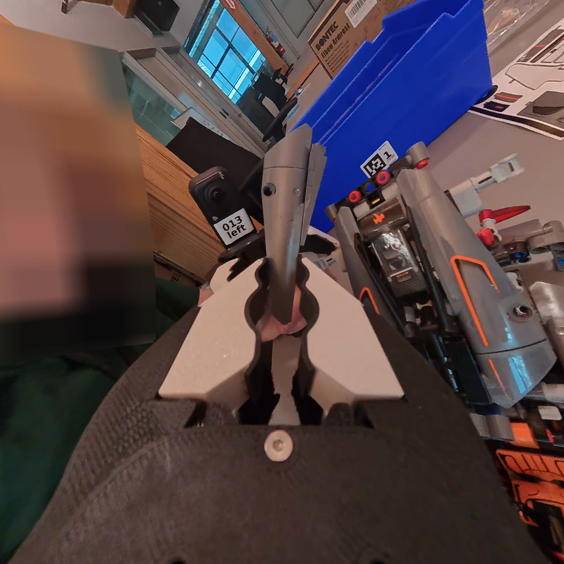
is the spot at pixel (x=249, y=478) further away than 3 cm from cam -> Yes
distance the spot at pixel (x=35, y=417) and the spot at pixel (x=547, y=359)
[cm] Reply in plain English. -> Between the spot at pixel (x=35, y=417) and the spot at pixel (x=547, y=359), the distance is 36.3 cm.
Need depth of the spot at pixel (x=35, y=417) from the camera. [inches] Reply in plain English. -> Seen from the camera, the spot at pixel (x=35, y=417) lies at a depth of 8.5 in.
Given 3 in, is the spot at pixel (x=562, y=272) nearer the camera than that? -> No
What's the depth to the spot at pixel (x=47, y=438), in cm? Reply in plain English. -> The z-distance from the camera to the spot at pixel (x=47, y=438) is 21.3 cm.
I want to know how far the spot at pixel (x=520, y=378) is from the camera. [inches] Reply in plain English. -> Along the camera's viewing axis, the spot at pixel (x=520, y=378) is 3.7 in out.
